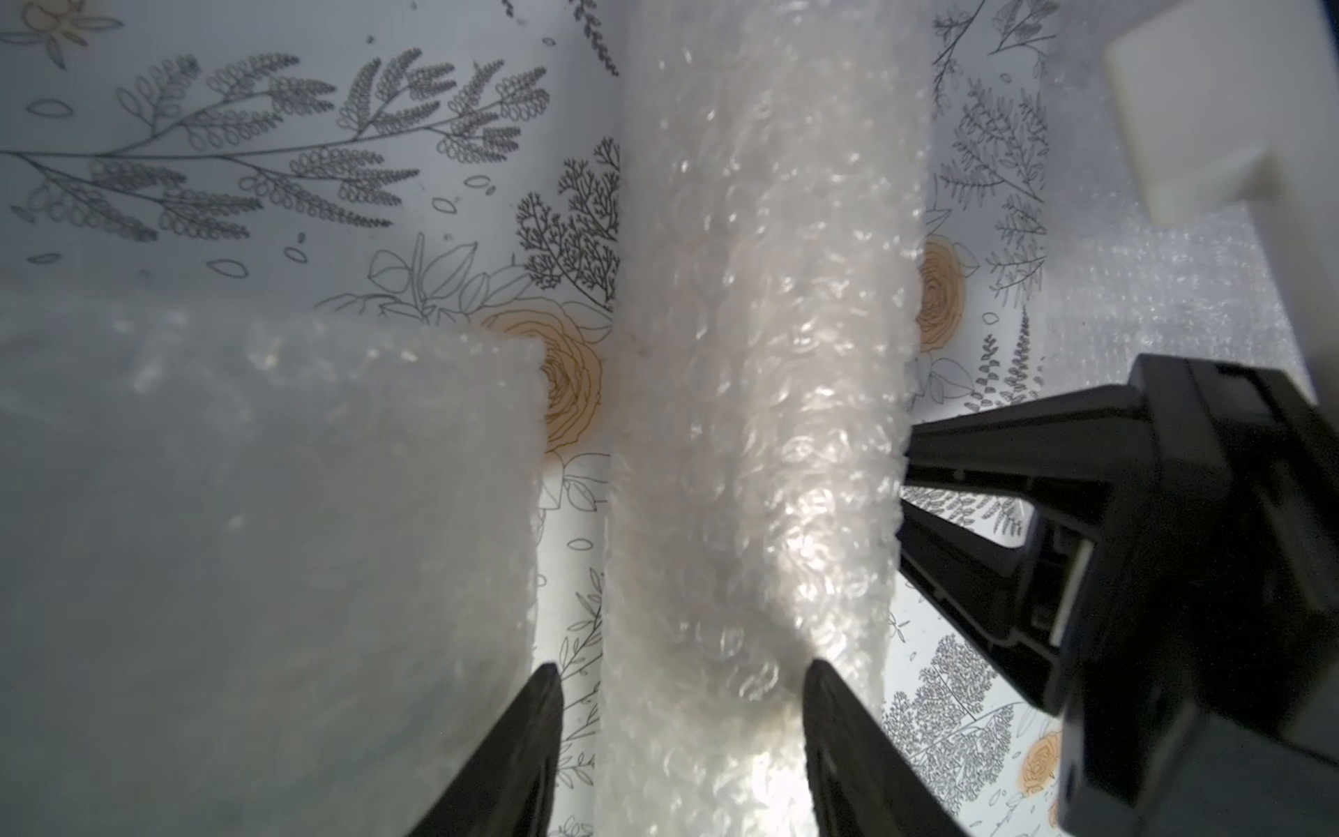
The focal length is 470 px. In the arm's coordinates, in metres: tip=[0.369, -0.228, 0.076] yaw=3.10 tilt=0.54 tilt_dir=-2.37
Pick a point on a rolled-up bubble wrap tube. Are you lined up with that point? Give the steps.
Rolled-up bubble wrap tube: pixel (778, 97)
Where the gripper would land: (676, 681)
Offset right in the picture ≈ 0.018 m
Offset up in the picture ≈ 0.105 m
Picture right, in the arm's axes = (cos(yaw), sin(yaw)) = (cos(3.10), sin(3.10)) = (-0.999, 0.042)
Picture up, in the arm's axes = (-sin(yaw), cos(yaw)) = (-0.042, -0.999)
Move = offset right * picture right + offset up * picture up = 0.018 * (-0.999, 0.042) + 0.105 * (-0.042, -0.999) = (-0.022, -0.104) m
Goal = tip + move = (0.369, -0.228) + (-0.022, -0.104) = (0.347, -0.332) m
Length of the move = sqrt((-0.022)^2 + (-0.104)^2) = 0.106 m
Lined up (within 0.02 m)? 0.106 >= 0.02, so no
